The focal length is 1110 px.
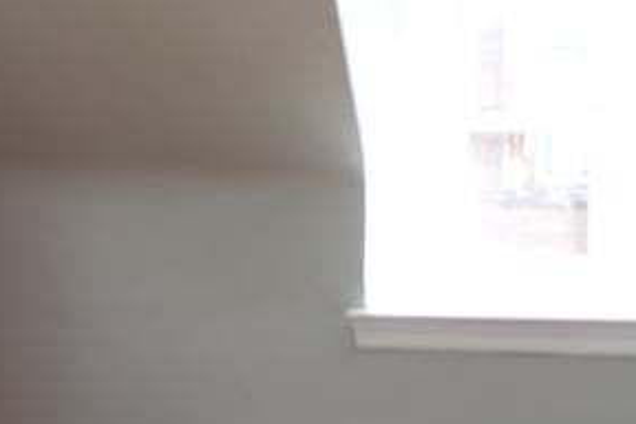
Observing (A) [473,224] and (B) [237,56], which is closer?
(B) [237,56]

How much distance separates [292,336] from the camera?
2808mm

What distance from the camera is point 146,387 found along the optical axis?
9.53 ft

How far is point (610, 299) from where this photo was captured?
9.56 feet

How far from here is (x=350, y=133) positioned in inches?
104

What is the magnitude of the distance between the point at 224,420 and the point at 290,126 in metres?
0.79

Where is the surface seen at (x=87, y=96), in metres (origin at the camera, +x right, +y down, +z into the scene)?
(-0.57, -0.29, 2.72)

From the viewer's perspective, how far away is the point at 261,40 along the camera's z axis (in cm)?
251

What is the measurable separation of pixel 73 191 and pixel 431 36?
3.40 feet

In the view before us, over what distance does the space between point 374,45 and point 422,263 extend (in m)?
0.61

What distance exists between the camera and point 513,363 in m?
2.68

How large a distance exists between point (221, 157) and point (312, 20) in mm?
501

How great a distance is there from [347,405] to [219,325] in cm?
39

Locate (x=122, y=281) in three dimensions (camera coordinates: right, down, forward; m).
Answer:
(-0.52, 0.18, 2.91)

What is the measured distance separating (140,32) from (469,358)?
3.63 feet

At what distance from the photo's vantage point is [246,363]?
112 inches

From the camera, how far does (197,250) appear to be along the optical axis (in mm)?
2858

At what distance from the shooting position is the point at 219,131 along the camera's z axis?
2.72m

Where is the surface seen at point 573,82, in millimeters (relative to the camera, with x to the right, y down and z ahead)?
(671, -340, 2967)
